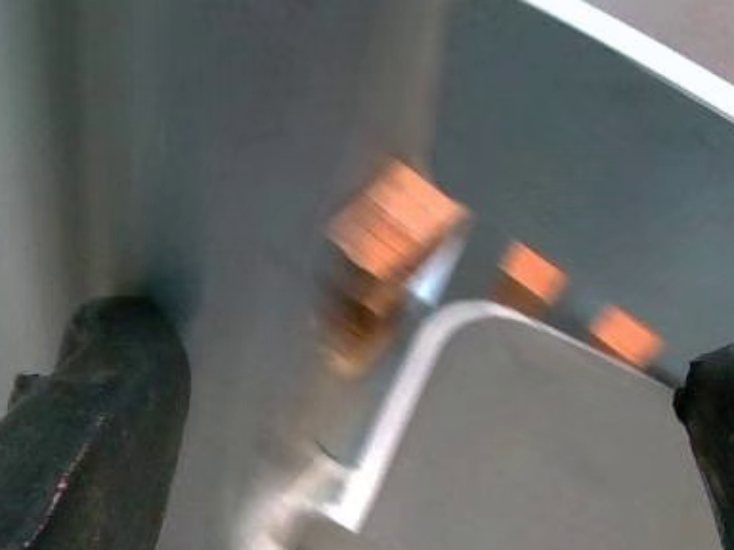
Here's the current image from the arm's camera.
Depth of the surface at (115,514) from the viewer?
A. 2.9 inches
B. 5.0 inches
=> A. 2.9 inches
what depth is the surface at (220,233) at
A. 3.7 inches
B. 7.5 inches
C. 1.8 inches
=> A. 3.7 inches
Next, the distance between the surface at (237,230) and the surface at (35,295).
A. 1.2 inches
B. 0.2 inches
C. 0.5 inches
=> A. 1.2 inches
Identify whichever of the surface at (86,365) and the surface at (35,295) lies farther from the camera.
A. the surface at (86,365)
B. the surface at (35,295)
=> B. the surface at (35,295)
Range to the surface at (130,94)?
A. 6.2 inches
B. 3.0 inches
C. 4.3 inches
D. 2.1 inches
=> B. 3.0 inches
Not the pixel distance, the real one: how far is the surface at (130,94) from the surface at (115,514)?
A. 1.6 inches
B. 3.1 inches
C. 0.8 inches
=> A. 1.6 inches
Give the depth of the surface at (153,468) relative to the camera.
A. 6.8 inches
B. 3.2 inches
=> B. 3.2 inches
